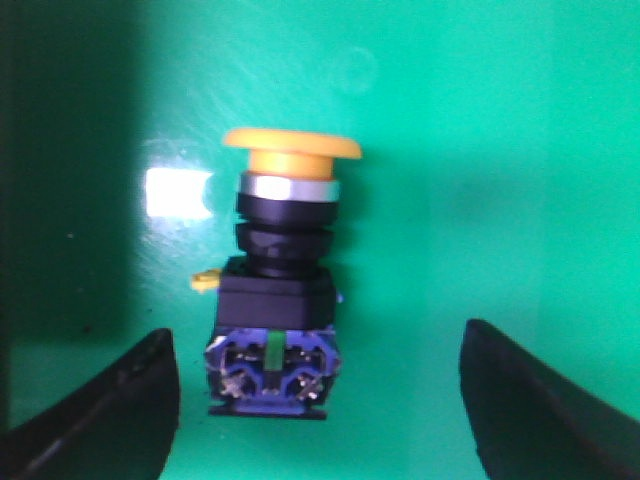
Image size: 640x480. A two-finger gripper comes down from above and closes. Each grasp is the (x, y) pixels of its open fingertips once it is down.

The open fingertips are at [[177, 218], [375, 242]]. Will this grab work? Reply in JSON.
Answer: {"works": true}

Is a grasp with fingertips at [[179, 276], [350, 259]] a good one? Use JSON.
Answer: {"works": true}

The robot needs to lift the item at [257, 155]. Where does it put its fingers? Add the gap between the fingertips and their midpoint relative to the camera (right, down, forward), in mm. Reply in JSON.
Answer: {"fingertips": [[163, 257], [369, 274]], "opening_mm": 63, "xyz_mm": [-15, 12, 152]}

